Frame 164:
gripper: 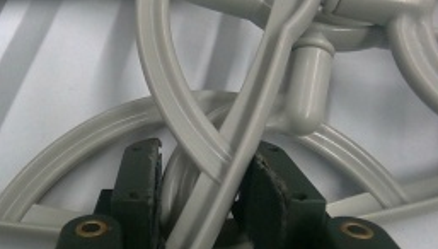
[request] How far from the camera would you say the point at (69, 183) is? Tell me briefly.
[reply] Around 3.9 in.
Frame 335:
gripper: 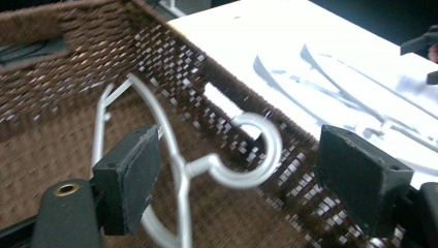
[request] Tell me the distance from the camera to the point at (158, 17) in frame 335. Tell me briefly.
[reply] The point at (158, 17) in frame 335 sits about 9.8 in away.
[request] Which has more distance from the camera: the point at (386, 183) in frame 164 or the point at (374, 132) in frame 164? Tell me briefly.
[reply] My answer is the point at (374, 132) in frame 164.
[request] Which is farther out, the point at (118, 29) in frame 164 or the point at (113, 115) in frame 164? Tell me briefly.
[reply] That's the point at (118, 29) in frame 164.
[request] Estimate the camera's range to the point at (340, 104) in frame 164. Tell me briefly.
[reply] 5.6 in, roughly.
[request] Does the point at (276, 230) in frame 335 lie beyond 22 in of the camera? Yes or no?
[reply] no
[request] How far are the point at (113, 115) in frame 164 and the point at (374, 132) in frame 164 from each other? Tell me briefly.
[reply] I get 3.6 in.
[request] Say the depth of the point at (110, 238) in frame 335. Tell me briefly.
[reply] It's about 8.1 in away.
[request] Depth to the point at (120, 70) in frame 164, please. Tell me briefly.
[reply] Around 5.3 in.
